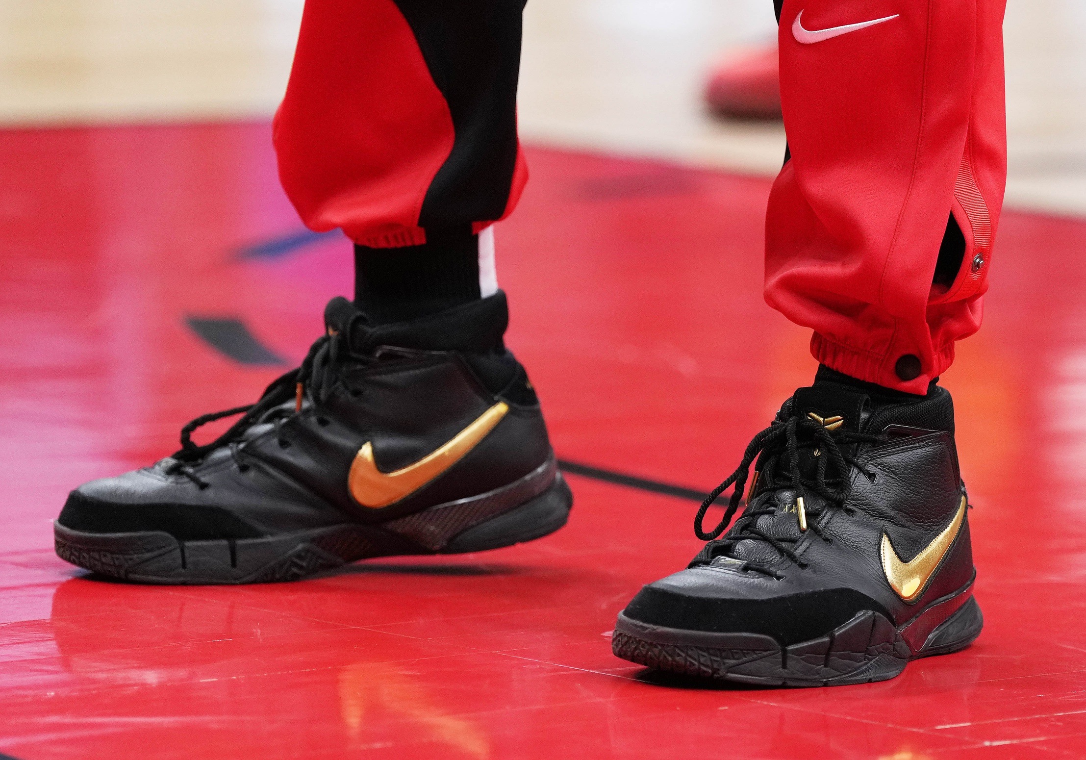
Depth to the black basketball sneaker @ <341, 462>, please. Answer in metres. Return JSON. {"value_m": 1.605}
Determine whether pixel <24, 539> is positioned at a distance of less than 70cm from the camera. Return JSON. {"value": false}
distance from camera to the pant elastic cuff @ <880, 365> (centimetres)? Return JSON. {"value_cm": 141.2}
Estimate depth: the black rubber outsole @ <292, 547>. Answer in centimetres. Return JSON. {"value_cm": 159.1}
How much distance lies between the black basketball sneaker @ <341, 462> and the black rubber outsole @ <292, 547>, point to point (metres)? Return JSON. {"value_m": 0.062}
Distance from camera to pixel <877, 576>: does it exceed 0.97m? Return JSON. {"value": true}
